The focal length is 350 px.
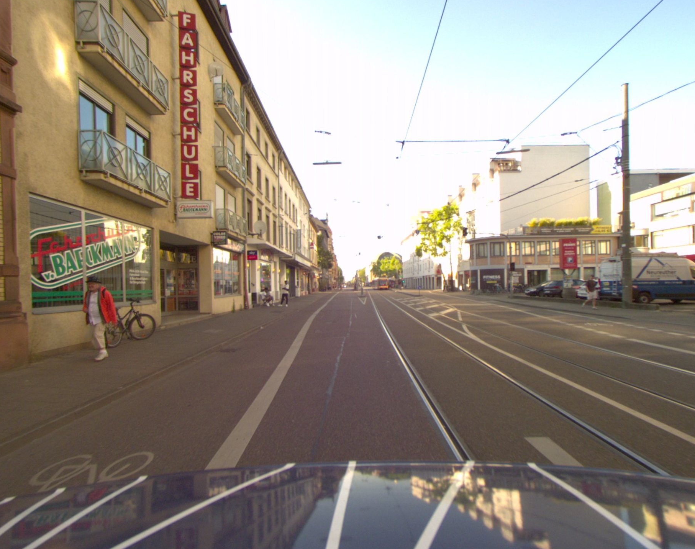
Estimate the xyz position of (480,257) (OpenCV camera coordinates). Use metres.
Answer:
(15.76, -1.93, 41.04)

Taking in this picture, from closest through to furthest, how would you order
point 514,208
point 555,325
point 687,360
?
point 687,360
point 555,325
point 514,208

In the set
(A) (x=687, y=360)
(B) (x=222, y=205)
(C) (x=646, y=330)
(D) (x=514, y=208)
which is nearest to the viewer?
(A) (x=687, y=360)

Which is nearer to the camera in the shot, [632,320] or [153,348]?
[153,348]

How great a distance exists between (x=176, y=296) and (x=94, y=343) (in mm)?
8887

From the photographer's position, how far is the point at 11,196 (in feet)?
21.1

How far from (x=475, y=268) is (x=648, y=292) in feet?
78.7

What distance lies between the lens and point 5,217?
20.1ft

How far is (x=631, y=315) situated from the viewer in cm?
1688

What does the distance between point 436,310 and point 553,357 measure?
15.5 meters

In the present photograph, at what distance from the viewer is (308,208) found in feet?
171

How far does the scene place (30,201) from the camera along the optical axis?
6845 millimetres

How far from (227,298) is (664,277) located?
22.2 metres

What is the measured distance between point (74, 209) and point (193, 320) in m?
6.57

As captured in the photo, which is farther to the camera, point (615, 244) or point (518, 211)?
point (518, 211)

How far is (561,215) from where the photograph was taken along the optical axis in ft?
149

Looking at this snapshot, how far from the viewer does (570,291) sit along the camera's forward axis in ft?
73.9

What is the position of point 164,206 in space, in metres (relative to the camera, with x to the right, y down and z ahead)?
(-5.52, -2.04, 10.67)

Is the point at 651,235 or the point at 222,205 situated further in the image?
the point at 651,235

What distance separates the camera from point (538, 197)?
45529 millimetres

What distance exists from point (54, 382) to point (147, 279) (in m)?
5.30

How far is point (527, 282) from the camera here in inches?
1547

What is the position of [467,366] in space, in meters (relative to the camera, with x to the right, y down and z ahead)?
(2.62, 2.00, 7.50)
